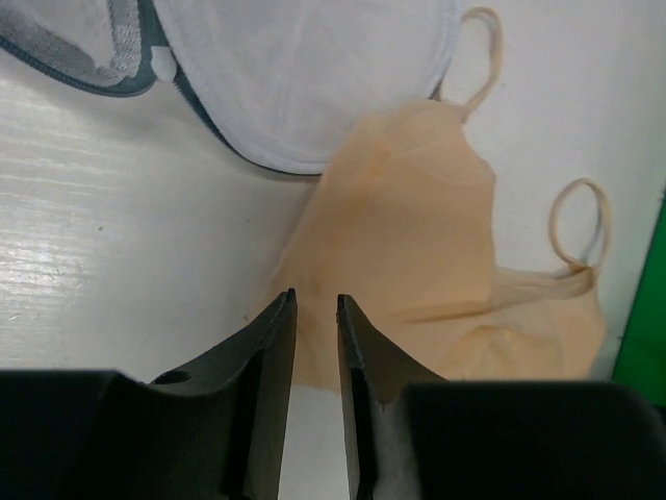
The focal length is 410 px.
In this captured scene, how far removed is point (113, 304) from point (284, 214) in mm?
90

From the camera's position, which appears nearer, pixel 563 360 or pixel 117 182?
pixel 117 182

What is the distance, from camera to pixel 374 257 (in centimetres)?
20.4

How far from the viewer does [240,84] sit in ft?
0.48

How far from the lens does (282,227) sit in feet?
0.69

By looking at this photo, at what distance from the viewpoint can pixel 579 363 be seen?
293 millimetres

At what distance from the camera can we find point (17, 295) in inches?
6.66

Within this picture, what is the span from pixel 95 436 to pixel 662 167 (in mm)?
421

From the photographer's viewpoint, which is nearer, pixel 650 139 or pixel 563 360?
pixel 563 360

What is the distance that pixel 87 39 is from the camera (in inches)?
4.10

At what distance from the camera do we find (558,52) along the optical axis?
259 mm

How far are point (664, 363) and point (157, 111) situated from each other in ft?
1.31

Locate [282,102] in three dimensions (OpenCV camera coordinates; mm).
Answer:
(-21, -64, 174)

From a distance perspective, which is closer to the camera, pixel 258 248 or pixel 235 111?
pixel 235 111

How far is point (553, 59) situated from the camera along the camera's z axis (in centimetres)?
25.9

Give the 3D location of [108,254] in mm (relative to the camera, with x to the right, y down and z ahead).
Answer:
(-99, 1, 180)

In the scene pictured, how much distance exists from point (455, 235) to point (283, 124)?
112 millimetres

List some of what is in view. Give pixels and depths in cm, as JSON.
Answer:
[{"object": "laundry bag", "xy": [312, 73], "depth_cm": 19.6}]
